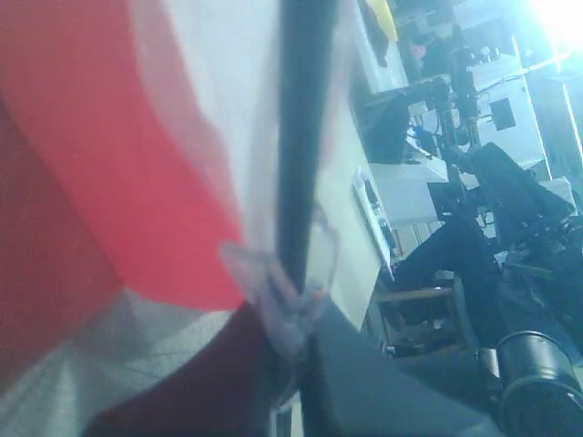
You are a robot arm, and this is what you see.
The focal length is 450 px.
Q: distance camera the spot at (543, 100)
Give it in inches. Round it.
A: 138 inches.
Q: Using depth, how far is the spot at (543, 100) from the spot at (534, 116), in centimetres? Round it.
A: 15 centimetres.
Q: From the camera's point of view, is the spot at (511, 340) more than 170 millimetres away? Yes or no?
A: Yes.
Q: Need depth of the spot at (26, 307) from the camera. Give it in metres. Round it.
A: 0.16 metres.
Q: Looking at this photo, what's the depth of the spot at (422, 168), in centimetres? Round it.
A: 171 centimetres.
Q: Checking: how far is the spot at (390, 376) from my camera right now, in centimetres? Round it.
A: 7 centimetres.
